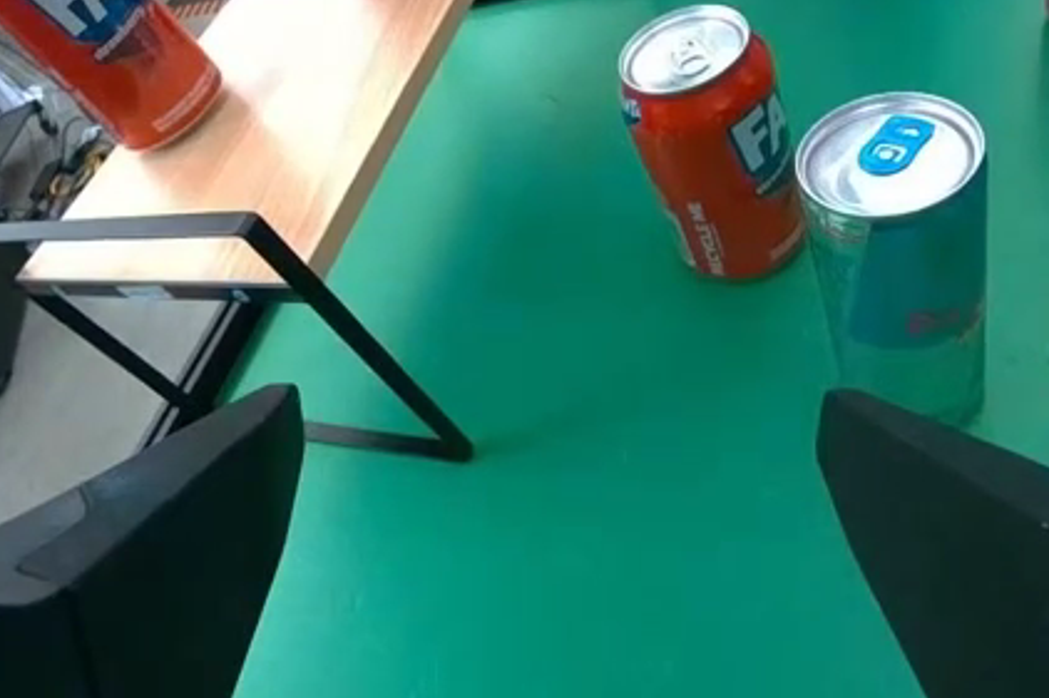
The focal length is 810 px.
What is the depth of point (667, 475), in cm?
35.4
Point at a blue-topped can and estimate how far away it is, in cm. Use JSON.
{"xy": [901, 242], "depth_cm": 23.6}
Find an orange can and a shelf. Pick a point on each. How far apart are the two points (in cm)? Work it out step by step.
Orange can: pixel (717, 142), depth ~ 33.0 cm
Shelf: pixel (319, 88), depth ~ 38.9 cm
Offset in the image plane ~ 17.9 cm
Depth offset = 38.9 - 33.0 = 5.9 cm
Total distance = sqrt(offset in the image plane**2 + depth offset**2) = sqrt(17.9**2 + 5.9**2) = 18.8 cm
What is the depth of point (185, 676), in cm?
7.6
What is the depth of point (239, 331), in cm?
53.4
